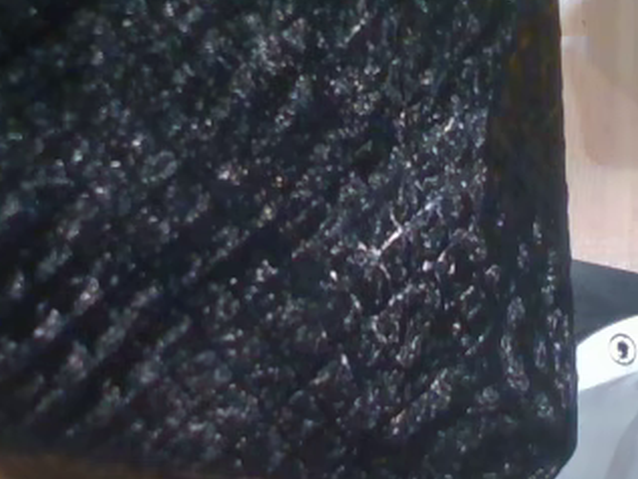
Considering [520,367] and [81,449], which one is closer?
[81,449]

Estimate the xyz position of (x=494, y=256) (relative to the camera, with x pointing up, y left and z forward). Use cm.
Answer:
(-0.3, -3.4, 24.5)

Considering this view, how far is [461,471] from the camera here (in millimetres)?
231

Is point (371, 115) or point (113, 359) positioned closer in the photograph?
point (113, 359)

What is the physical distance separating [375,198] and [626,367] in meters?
0.139

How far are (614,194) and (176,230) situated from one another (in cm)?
19.4

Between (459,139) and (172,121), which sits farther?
(459,139)

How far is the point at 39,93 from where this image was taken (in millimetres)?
214

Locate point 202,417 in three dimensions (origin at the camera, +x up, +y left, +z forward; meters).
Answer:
(-0.031, 0.021, 0.214)

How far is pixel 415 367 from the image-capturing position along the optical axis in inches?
9.05

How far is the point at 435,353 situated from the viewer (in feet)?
0.763

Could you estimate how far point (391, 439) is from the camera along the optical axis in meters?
0.225

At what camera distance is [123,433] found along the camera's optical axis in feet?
0.690

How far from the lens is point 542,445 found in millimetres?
241

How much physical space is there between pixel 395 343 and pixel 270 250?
0.096 ft

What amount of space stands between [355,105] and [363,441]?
0.064 meters

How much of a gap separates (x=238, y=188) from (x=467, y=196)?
0.049 meters

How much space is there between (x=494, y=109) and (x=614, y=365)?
0.116m

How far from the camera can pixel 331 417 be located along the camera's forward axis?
221 mm

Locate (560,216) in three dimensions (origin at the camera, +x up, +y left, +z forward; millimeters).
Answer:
(5, -50, 262)

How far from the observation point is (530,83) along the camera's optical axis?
264mm
